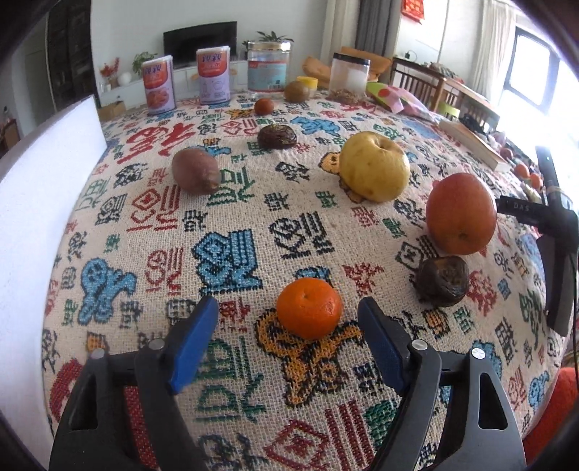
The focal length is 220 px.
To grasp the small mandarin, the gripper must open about 3.3cm.
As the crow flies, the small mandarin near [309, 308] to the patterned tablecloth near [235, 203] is 11.3cm.
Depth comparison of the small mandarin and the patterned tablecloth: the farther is the patterned tablecloth.
